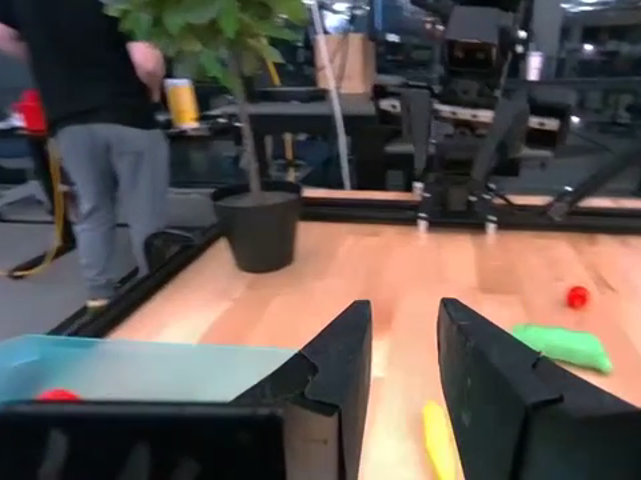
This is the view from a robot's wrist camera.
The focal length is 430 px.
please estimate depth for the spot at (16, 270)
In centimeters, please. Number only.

274.3

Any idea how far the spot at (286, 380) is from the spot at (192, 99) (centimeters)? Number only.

233.2

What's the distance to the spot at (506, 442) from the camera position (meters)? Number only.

0.060

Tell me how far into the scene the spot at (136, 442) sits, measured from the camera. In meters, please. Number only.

0.037

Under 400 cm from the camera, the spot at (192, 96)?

yes

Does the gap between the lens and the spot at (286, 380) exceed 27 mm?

yes

